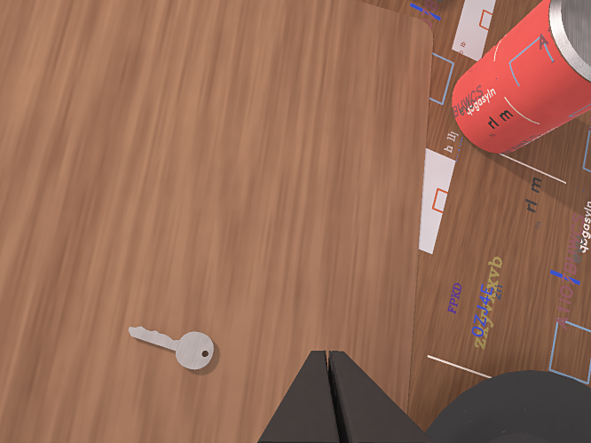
In its own frame, the gripper should go toward the can by 137 mm to the right and 109 mm up.
The fingertips would draw even with the key after a forward move of 115 mm.
I can touch the spot at pixel <547, 439> with my fingertips by moving 166 mm to the right, 137 mm down and 138 mm forward.
The gap between the jaw tips and the spot at pixel <103, 269> is about 182 mm.
The side offset from the fingertips to the key works out to 81 mm to the left.
With the gripper as reference, the spot at pixel <7, 333> sits to the left.
